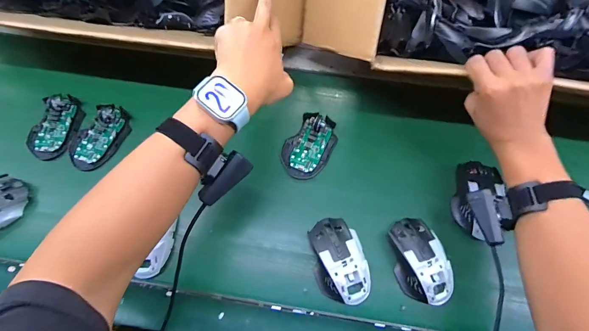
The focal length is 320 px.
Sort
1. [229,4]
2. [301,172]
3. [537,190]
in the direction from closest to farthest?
[537,190], [229,4], [301,172]

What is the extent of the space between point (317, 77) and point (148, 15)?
11.88 inches

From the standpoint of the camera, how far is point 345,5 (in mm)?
442

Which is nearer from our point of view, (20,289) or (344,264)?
(20,289)

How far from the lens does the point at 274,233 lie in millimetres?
603

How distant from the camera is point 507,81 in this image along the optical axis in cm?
37.9

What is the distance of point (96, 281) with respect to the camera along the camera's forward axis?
0.879ft

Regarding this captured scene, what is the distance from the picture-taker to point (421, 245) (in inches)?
16.99

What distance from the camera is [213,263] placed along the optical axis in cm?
56.8

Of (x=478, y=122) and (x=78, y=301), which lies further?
(x=478, y=122)

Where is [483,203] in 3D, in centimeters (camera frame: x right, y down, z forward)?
(24.0, 4.8, 40.3)

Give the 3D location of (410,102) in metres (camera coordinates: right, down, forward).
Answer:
(0.207, -0.113, 0.563)

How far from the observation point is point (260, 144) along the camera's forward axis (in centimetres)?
59.1

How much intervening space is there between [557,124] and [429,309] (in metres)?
0.512

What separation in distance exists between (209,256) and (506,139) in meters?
0.490

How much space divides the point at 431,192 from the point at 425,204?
0.024 metres

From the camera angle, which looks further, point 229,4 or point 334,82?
point 334,82

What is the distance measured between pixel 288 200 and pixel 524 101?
1.292ft

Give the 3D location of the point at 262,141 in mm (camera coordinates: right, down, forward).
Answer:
(-60, -45, 589)

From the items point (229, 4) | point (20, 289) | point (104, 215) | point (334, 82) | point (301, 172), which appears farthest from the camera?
point (334, 82)

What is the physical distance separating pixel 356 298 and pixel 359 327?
1.52 inches

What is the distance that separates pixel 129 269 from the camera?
0.977 feet

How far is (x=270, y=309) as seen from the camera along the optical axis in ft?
1.407
